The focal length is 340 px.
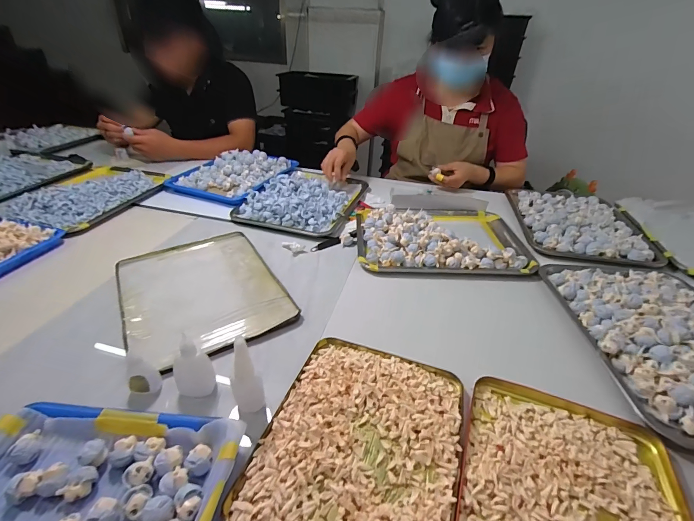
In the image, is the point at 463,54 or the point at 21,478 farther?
the point at 463,54

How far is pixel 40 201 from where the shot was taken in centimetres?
74.5

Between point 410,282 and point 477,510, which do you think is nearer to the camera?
point 477,510

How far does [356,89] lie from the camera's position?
6.842 feet

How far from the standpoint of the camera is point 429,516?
306 millimetres

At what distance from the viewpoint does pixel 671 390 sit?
0.412 metres

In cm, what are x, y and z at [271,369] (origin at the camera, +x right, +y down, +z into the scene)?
(-10.1, 14.6, 45.6)

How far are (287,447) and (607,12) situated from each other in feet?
7.407

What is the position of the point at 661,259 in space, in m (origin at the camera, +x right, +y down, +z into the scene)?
(0.624, -0.001, 0.676)

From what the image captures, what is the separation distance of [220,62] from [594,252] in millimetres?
1250

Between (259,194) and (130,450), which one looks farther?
(259,194)

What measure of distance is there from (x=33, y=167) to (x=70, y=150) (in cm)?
21.3

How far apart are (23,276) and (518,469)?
0.846 m

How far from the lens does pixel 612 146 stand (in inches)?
71.79

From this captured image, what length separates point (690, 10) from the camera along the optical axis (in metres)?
1.448

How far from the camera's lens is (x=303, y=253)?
2.273 feet

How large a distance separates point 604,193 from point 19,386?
2442 millimetres

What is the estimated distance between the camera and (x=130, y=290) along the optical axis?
560 millimetres

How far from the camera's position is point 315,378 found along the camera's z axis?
42.8cm

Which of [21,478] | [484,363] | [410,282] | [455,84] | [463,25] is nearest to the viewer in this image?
[21,478]

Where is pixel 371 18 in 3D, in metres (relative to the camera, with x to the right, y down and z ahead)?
(0.139, -1.354, 1.907)

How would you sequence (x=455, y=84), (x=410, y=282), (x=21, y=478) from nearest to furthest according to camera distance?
1. (x=21, y=478)
2. (x=410, y=282)
3. (x=455, y=84)

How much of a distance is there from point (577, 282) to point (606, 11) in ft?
5.833
